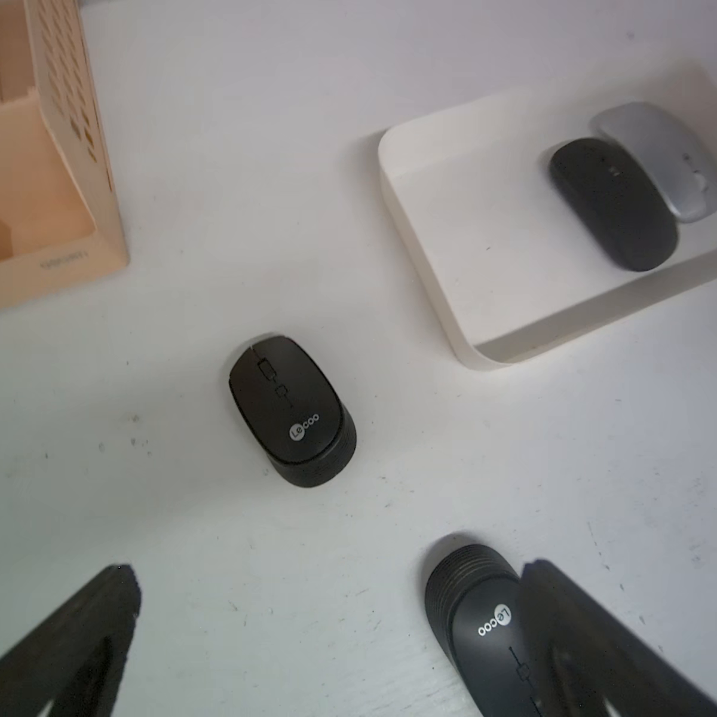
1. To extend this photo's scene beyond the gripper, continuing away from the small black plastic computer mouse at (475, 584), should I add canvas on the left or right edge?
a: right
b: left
b
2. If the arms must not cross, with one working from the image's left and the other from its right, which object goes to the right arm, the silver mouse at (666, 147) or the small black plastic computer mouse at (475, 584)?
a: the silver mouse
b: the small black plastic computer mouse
a
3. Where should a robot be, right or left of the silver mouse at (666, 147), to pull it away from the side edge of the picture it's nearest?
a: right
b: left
b
